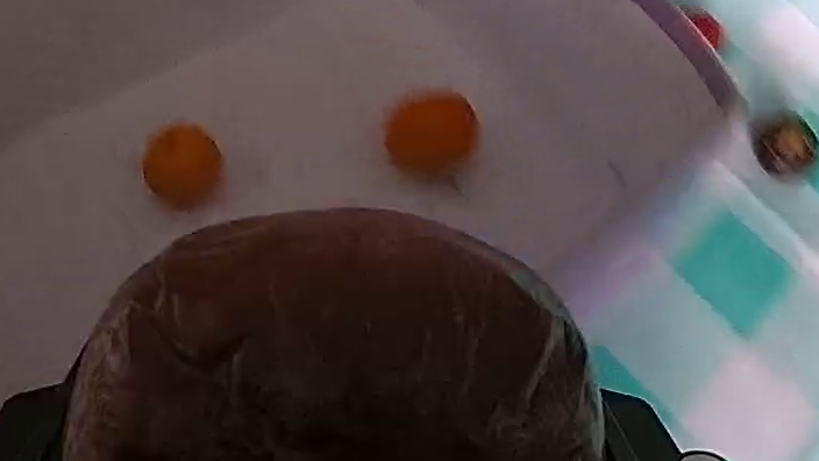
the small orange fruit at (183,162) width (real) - 39 millimeters
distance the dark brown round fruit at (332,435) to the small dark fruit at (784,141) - 372 millimeters
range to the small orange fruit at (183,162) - 328 millimeters
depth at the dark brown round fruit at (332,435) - 61 millimeters
